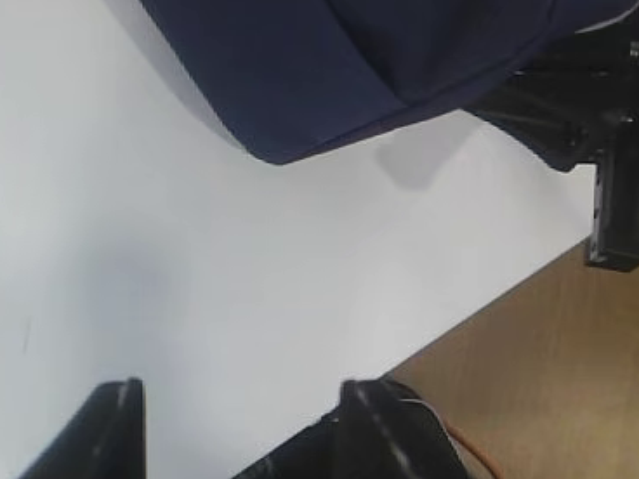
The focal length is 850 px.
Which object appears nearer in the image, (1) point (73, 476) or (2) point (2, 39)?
(1) point (73, 476)

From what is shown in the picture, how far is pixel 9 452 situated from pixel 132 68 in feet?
0.594

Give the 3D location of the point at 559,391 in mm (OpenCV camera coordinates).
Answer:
(354, 225, 1331)

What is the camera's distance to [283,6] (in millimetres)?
296

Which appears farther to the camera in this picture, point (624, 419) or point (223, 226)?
point (624, 419)

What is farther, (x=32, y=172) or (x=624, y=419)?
(x=624, y=419)

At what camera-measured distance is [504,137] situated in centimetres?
45.2

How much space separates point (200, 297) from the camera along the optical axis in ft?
1.297

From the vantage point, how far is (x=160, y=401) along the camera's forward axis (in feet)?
1.270

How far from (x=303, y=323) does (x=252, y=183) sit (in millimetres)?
72

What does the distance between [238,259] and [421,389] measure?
89.2cm

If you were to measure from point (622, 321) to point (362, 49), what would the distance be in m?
1.185

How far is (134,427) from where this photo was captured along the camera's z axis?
4.00 inches

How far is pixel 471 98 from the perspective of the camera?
0.932 feet

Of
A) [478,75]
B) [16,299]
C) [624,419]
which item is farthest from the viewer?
[624,419]

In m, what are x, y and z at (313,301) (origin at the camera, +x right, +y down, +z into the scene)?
(-0.003, 0.030, 0.414)

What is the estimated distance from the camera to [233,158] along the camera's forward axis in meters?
0.404

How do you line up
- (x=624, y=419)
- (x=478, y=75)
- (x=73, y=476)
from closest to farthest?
(x=73, y=476), (x=478, y=75), (x=624, y=419)

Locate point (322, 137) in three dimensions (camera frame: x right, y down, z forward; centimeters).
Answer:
(0.1, -4.2, 35.4)

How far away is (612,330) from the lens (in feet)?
4.482

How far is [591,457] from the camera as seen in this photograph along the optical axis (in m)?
1.341

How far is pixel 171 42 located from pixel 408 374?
0.926m

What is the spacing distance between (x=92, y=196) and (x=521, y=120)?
18.7cm
